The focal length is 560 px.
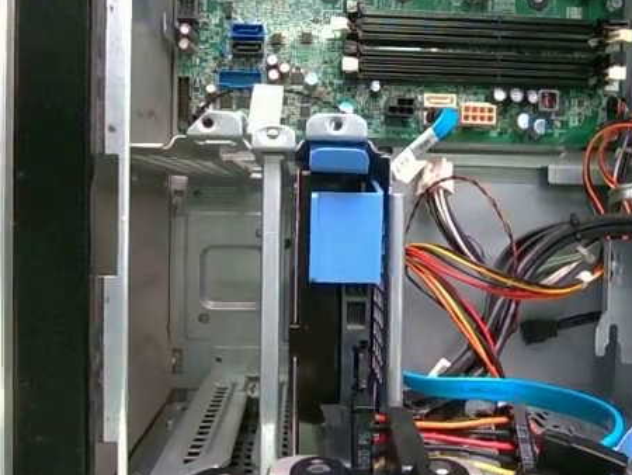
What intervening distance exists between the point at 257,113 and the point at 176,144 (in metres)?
0.082

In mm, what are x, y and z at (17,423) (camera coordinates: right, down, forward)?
(-76, 47, 144)

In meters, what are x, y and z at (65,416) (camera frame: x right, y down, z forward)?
(-0.064, 0.046, 0.145)

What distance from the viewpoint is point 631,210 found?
0.284m

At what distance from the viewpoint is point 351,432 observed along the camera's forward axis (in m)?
0.157

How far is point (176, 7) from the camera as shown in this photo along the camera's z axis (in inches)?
11.30

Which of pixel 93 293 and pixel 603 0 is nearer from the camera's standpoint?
pixel 93 293

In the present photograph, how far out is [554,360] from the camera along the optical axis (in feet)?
1.072

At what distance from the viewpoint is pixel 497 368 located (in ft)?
0.823

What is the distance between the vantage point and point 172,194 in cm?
31.1

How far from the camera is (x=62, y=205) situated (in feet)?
0.468

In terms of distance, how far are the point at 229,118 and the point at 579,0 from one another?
245mm

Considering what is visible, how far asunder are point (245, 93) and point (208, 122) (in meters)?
0.143

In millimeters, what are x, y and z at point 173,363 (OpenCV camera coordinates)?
(-78, 69, 310)

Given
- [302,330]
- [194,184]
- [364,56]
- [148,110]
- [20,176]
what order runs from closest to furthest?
[20,176], [302,330], [148,110], [364,56], [194,184]

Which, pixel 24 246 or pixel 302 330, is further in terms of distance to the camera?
pixel 302 330

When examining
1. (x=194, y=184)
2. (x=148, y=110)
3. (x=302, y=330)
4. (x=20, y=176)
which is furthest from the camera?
(x=194, y=184)

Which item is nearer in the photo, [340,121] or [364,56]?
[340,121]

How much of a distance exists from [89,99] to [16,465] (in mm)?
95

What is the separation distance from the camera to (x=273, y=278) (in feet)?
0.539

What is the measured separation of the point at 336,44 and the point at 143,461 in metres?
0.220

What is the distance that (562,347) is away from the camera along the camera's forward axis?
326 millimetres

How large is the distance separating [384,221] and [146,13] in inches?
6.13
